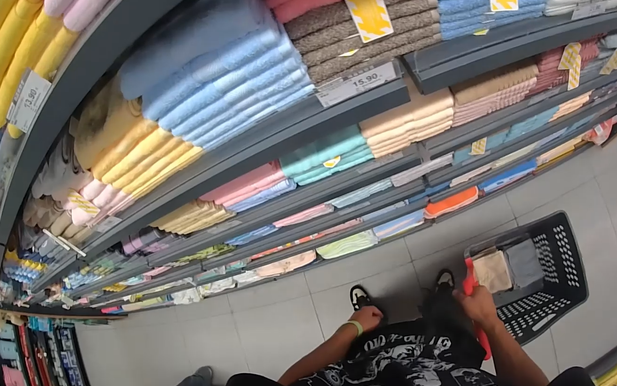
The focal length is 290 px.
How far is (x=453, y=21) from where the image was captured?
28.8cm

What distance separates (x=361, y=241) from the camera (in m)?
1.280

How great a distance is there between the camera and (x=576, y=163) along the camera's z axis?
3.210ft

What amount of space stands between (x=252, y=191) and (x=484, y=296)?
564 millimetres

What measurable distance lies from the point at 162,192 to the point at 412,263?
1.230 metres

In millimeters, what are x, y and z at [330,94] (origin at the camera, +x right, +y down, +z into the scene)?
(25, -122, 342)

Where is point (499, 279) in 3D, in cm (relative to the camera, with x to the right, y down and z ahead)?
(78.2, 37.6, 98.0)

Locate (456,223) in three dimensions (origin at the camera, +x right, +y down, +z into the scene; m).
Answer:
(0.736, 0.158, 1.307)

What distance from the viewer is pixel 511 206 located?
1193mm

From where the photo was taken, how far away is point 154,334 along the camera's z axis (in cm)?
193.0

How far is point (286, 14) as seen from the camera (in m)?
0.276

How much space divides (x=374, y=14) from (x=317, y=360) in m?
0.564

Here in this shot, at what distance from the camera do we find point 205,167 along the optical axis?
1.434 feet

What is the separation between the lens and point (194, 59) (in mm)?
275

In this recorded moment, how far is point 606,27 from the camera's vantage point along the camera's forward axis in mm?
249
